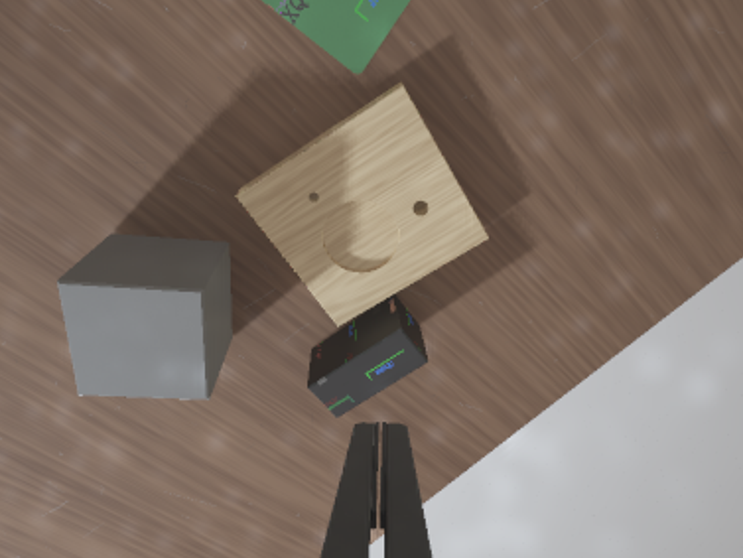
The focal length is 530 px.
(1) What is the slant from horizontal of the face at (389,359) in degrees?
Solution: roughly 0 deg
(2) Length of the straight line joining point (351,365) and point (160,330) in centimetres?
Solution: roughly 8.3 cm
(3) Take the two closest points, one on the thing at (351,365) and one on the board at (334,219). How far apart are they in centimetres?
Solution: roughly 0.6 cm
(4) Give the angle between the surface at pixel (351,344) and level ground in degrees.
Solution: roughly 90 deg
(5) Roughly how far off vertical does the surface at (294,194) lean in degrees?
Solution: roughly 90 deg
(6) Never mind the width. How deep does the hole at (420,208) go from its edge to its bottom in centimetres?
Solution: roughly 0.9 cm
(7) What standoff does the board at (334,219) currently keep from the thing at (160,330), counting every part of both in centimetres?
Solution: roughly 2.1 cm
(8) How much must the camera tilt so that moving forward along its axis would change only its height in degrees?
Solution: roughly 25 deg
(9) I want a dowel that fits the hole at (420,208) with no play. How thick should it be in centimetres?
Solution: roughly 0.7 cm
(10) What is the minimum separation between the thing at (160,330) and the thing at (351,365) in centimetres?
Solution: roughly 4.1 cm
